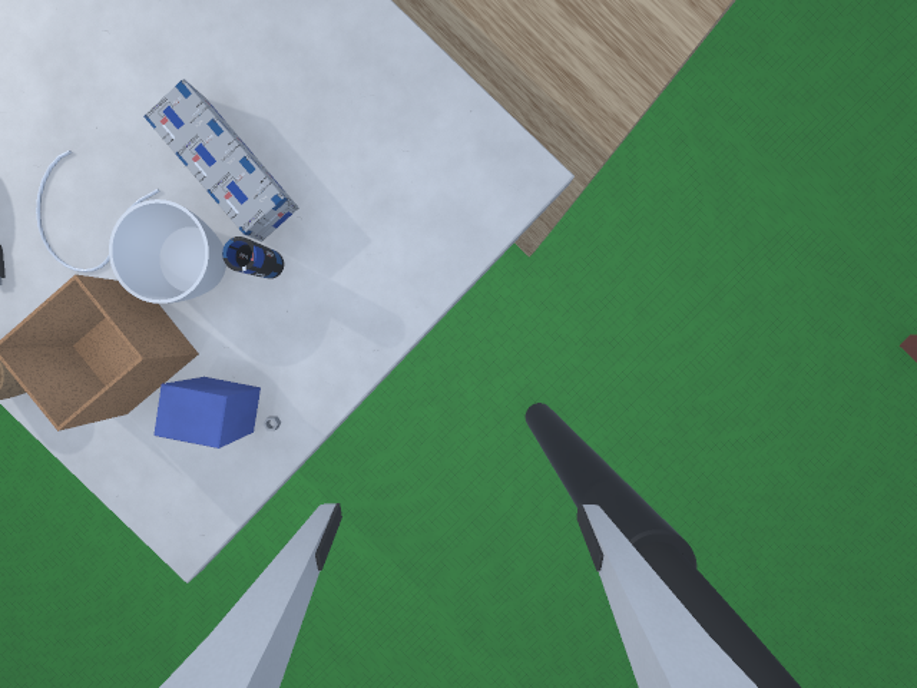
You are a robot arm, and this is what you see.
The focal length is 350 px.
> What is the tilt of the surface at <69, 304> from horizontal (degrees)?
90
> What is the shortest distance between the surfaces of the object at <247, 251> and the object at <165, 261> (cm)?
2.2
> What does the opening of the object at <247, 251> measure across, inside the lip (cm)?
2.8
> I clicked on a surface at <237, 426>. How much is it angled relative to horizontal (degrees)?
90
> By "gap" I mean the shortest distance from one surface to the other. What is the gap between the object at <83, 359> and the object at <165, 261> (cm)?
1.2
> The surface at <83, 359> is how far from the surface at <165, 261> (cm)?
16.3
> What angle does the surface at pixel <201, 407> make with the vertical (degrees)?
90
